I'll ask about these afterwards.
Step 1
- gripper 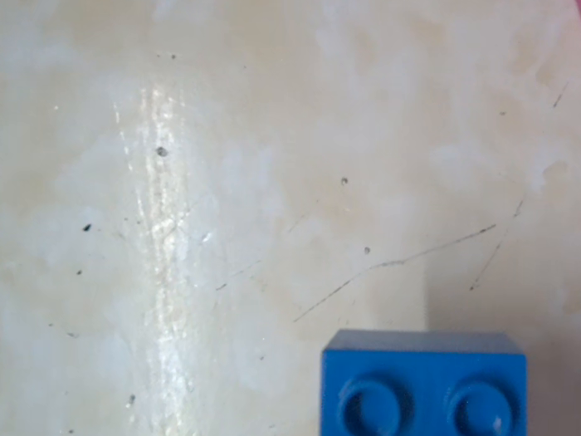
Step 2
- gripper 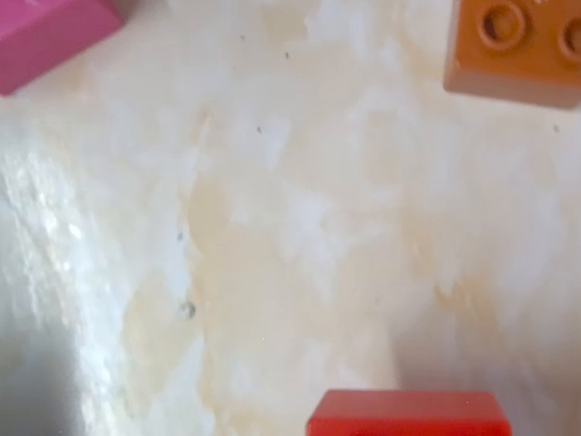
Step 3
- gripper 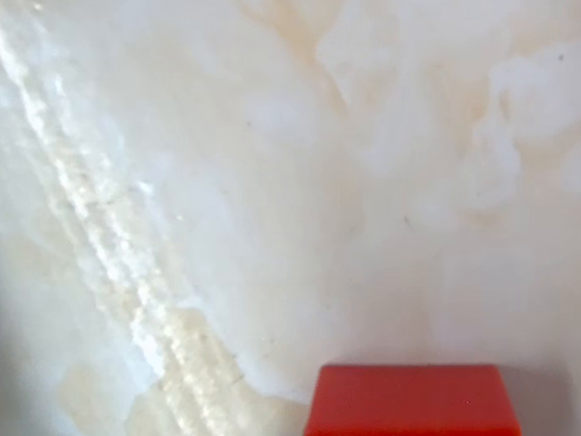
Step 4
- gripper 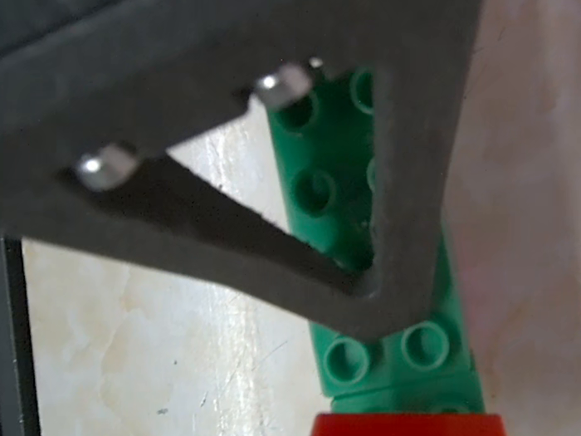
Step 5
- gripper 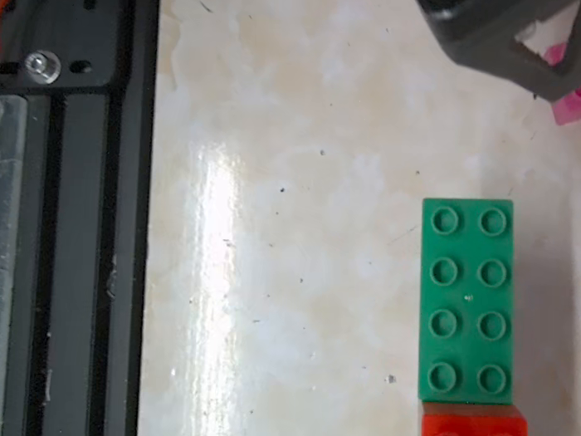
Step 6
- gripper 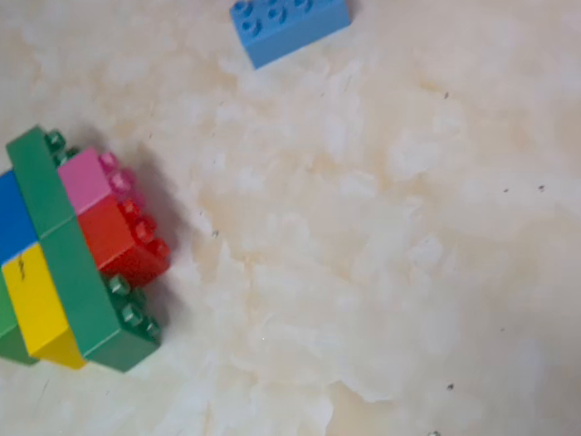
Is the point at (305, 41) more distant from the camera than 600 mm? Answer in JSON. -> {"value": false}
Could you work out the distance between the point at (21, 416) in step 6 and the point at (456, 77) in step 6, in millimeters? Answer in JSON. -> {"value_mm": 268}
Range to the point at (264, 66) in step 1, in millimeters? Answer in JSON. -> {"value_mm": 148}
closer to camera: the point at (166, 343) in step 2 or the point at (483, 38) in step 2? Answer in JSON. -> {"value": "point at (483, 38) in step 2"}
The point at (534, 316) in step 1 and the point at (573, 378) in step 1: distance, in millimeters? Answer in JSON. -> {"value_mm": 17}
